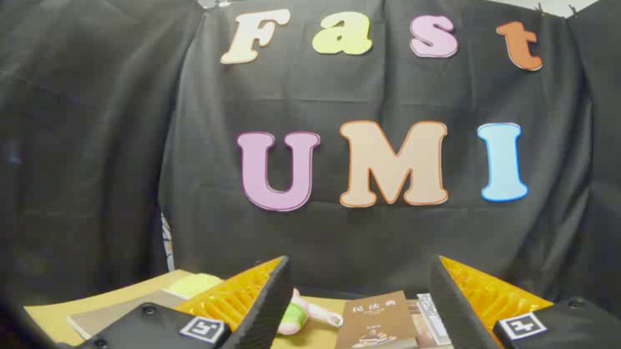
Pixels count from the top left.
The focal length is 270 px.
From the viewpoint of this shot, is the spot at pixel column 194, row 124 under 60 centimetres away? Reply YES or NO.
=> NO
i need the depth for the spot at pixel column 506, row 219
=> around 75.1 centimetres
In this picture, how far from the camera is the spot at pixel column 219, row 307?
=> around 9.8 centimetres
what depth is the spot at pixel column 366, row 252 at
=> around 89.4 centimetres
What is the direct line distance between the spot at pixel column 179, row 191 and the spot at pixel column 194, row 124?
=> around 31.1 centimetres
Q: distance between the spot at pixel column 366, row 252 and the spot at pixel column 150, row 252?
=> around 88.0 centimetres
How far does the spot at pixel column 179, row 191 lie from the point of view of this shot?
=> around 101.8 centimetres
